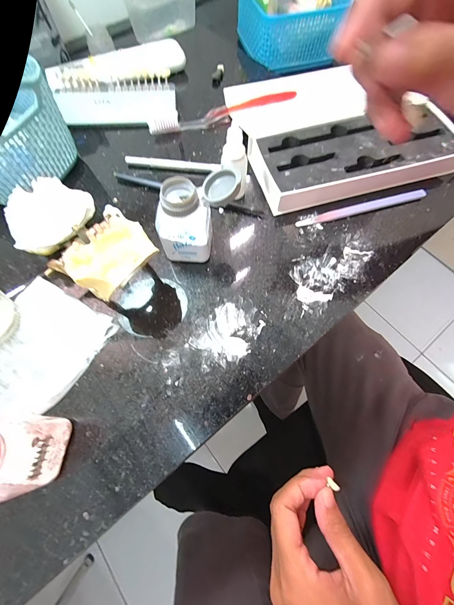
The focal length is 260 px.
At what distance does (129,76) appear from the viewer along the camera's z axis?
1.063 ft

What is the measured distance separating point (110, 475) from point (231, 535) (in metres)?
0.28

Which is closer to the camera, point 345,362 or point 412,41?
point 412,41

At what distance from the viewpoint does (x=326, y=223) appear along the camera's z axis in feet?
0.87

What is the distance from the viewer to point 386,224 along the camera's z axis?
0.26 metres

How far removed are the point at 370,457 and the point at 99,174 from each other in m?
0.51

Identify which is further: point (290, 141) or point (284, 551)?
point (290, 141)

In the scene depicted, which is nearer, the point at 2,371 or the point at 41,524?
the point at 41,524

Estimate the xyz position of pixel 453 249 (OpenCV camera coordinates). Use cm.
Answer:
(86.6, -20.1, 100.1)

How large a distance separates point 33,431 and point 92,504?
64 millimetres

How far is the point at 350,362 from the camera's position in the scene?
45.9 cm

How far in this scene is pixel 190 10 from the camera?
16.20 inches

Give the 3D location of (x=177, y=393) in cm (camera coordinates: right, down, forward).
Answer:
(-3.8, 7.1, 20.3)

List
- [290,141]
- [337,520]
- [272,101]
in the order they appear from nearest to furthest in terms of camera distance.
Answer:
[337,520], [290,141], [272,101]

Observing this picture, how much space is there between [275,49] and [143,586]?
4.205 ft

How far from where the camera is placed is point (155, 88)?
0.32 meters

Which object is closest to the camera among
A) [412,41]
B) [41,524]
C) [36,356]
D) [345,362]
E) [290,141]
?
[412,41]

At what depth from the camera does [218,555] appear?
0.33 meters

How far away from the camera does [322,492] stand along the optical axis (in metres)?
0.20

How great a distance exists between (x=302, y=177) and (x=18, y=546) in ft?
1.17

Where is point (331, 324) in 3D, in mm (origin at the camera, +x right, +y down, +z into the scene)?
(89, 19, 223)

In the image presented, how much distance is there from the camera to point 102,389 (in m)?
0.20

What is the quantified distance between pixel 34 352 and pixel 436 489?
1.331ft
